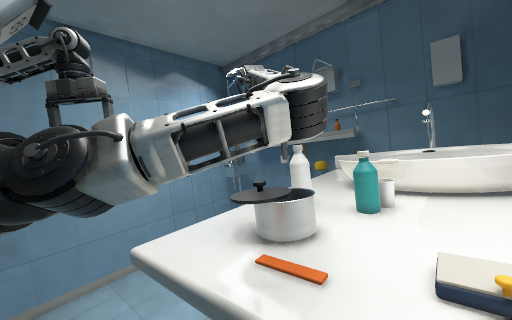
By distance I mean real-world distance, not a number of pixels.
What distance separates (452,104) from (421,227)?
6.070ft

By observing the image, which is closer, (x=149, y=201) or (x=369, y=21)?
(x=369, y=21)

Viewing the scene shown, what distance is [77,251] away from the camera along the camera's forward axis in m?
1.930

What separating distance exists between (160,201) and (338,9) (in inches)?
108.83

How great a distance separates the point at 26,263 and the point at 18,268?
48 millimetres

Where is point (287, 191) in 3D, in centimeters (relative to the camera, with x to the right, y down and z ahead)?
(7.9, 7.9, 55.1)

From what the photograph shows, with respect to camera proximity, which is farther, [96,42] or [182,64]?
[182,64]

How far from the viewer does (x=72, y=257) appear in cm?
190.3

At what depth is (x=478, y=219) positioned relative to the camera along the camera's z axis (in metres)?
0.510

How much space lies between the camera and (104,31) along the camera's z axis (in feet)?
6.981

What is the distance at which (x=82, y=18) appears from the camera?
190.8 cm

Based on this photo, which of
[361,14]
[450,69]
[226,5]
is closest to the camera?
[450,69]

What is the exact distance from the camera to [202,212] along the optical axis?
2918 millimetres

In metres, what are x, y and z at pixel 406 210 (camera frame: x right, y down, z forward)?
(0.428, 0.144, 0.623)

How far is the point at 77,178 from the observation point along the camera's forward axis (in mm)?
220

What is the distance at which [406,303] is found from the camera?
0.286 meters

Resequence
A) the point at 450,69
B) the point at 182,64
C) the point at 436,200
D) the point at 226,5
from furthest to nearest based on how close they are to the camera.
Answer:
the point at 182,64 > the point at 226,5 > the point at 450,69 > the point at 436,200

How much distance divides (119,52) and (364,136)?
8.751ft

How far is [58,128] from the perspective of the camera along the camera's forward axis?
23.9cm

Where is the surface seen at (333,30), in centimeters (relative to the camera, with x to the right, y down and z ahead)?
(81.5, -136.2, 230.2)

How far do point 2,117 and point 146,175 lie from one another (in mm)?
2292

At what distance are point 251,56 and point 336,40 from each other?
112.7 centimetres
